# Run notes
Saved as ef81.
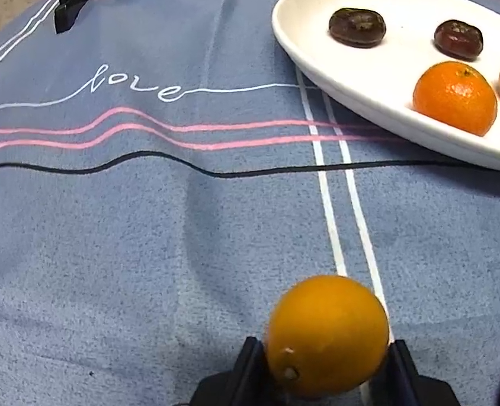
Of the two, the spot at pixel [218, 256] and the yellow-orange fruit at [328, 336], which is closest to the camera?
the yellow-orange fruit at [328, 336]

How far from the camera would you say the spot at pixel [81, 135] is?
19.2cm

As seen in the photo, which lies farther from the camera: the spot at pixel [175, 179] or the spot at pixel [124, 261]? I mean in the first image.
the spot at pixel [175, 179]

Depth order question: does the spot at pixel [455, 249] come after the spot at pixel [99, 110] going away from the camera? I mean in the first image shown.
no

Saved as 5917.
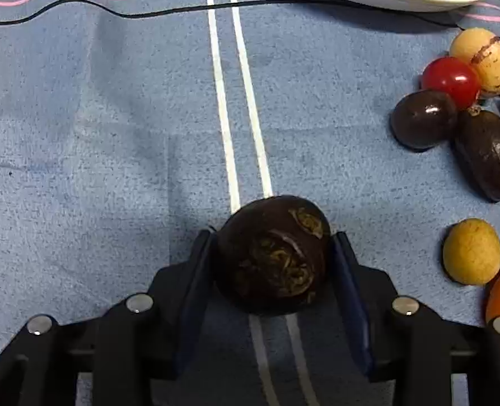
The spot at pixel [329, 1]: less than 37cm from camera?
yes

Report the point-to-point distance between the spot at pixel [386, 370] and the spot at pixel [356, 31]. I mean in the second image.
17.4cm

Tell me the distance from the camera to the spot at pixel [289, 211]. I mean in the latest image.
11.4cm

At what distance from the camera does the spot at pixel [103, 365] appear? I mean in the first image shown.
11.5cm

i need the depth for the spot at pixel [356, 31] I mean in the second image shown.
17.2cm

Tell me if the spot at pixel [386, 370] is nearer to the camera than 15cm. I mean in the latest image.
yes

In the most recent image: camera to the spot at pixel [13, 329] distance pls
10.6cm

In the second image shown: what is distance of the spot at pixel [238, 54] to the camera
16.0cm

